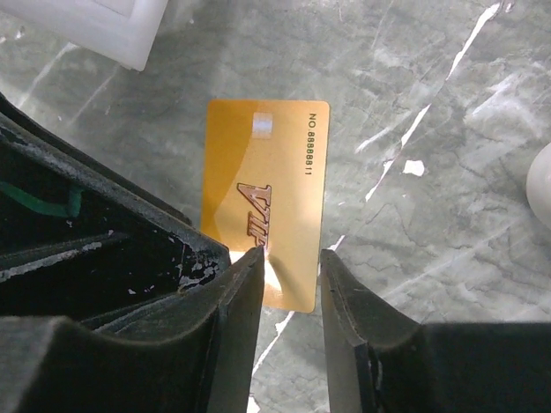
Sideways adjustment for the card near [268, 134] (meters)? Number only. Count right as positive. -0.009
How far does the TCP still need to travel forward to reach the level of the card near [268, 134] (meters)? Number only. 0.044
